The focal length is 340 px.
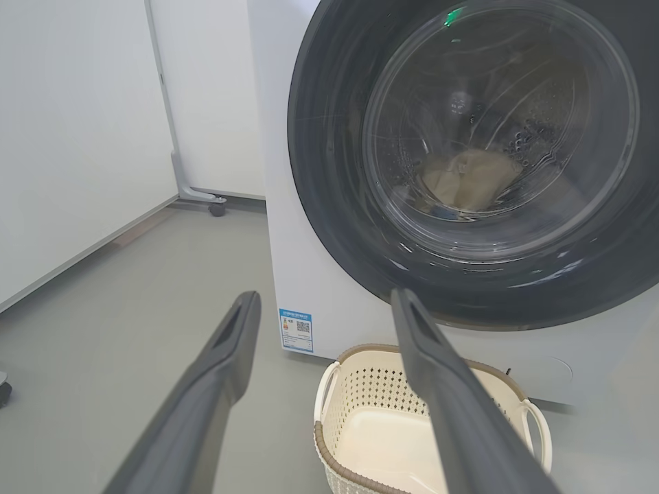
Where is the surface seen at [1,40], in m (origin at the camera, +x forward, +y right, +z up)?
(0.559, -0.585, 0.373)

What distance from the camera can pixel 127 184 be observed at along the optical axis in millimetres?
913

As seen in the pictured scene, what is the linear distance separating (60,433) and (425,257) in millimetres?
565

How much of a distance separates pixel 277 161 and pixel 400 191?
0.183m

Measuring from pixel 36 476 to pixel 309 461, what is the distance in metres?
0.357

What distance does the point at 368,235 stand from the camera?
0.479 metres

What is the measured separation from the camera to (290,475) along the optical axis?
0.457 m

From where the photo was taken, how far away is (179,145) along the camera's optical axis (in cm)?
105.7

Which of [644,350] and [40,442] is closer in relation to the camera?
[40,442]

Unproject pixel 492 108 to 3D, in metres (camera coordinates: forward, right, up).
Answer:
(0.445, 0.213, 0.181)

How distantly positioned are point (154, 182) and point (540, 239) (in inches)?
39.45

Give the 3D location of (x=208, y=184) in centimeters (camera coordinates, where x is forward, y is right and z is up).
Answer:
(110.2, -39.8, 20.5)

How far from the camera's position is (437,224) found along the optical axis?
1.572ft

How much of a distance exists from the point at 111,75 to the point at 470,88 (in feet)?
2.693

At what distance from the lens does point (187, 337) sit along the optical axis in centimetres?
59.9

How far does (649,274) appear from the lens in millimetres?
364

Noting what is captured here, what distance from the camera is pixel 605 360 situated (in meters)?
0.506

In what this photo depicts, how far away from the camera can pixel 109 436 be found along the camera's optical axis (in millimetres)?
440

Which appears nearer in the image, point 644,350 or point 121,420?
point 121,420

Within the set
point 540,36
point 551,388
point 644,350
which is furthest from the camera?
point 644,350

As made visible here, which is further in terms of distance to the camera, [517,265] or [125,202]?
[125,202]

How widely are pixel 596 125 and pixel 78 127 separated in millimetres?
966

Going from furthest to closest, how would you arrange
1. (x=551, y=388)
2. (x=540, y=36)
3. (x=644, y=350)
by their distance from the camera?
1. (x=644, y=350)
2. (x=551, y=388)
3. (x=540, y=36)
